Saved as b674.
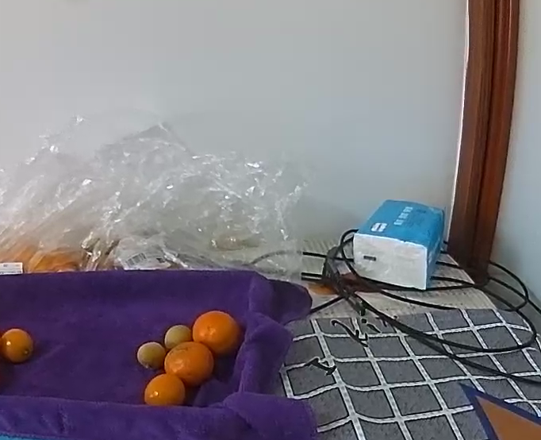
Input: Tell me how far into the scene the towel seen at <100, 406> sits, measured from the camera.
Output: I'd estimate 32.2 cm.
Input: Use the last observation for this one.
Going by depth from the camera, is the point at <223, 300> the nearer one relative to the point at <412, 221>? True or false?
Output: True.
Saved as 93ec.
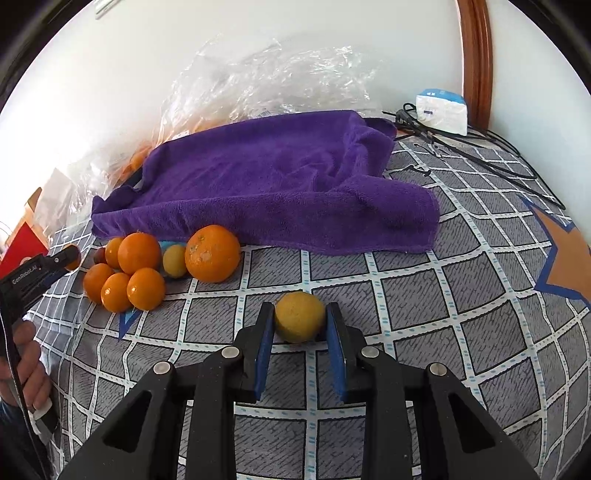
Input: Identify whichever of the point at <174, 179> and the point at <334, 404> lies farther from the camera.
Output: Farther: the point at <174, 179>
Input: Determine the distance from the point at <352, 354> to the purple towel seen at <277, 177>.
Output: About 18.7 cm apart.
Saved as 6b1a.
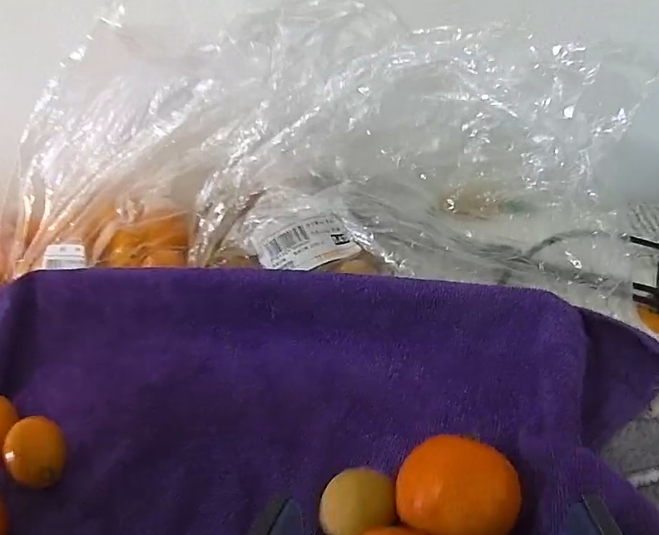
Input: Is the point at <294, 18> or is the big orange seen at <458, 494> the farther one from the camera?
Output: The farther one is the point at <294, 18>.
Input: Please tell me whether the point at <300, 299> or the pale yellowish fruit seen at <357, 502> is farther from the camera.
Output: The point at <300, 299>, by depth.
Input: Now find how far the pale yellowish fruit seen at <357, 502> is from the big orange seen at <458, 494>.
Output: I get 3.6 cm.
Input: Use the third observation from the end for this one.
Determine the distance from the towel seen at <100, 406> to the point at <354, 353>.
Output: Roughly 23.0 cm.
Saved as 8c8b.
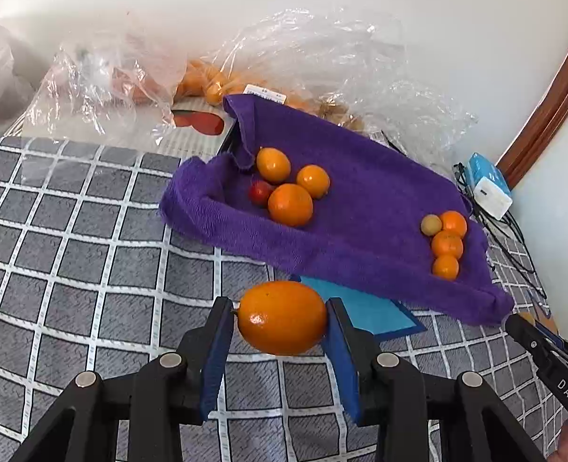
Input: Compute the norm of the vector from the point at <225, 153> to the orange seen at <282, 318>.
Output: About 18.3 cm apart.
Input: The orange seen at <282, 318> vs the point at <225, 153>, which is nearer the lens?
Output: The orange seen at <282, 318> sits closer.
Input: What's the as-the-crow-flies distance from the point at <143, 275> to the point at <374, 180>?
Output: Just about 30.0 cm.
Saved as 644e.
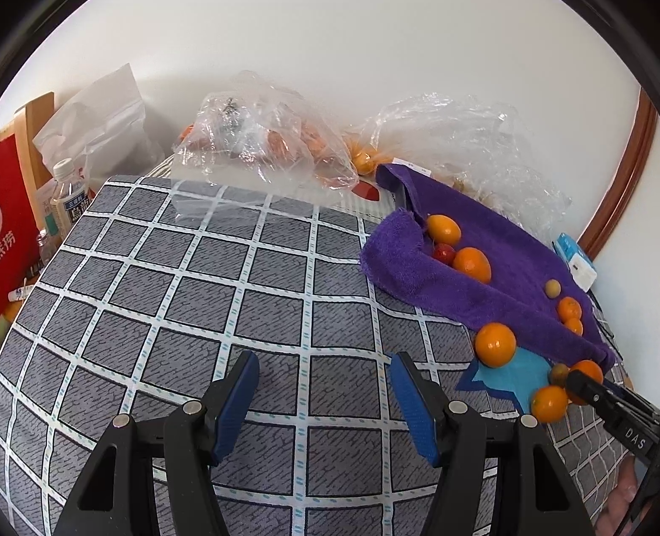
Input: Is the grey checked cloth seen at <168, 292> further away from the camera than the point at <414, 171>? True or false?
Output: False.
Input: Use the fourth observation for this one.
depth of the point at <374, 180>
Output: I'd estimate 36.7 cm.
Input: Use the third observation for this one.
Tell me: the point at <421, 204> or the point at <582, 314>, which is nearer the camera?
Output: That would be the point at <582, 314>.
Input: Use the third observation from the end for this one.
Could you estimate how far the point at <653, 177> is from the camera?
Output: I'd estimate 34.2 cm.
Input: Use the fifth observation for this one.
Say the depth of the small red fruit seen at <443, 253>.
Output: Close to 21.3 cm.
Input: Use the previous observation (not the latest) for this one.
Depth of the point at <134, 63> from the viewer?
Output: The depth is 25.7 cm.
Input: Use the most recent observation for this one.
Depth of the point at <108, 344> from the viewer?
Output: It's about 9.7 cm away.
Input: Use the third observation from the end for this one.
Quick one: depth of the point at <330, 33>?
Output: Approximately 30.5 cm.
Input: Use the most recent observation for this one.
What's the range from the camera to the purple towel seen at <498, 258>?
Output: It's about 28.5 cm away.
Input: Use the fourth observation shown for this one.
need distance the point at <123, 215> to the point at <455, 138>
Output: roughly 51.0 cm
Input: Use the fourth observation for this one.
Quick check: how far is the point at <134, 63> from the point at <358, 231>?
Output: I'd say 31.3 cm.
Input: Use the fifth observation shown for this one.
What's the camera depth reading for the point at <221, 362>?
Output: 11.6 cm or so.
